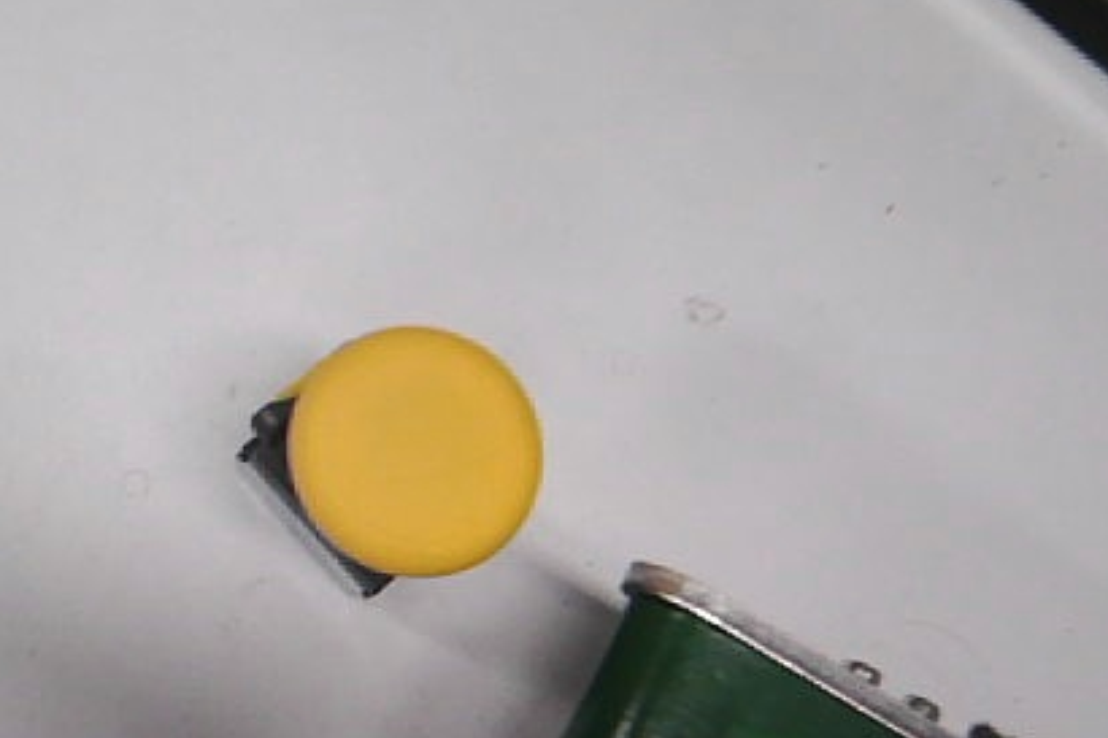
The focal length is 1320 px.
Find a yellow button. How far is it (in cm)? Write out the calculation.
Pixel: (414, 444)
Edge pixels: (287, 451), (539, 451)
Size in the image = 539 - 287 = 252 px
Real size ≈ 3.8 cm
Distance = focal length · real size / size in the image = 1320 · 3.8 / 252 = 19.9 cm
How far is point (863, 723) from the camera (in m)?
0.228
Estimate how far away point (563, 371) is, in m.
0.288
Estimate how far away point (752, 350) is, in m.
0.304
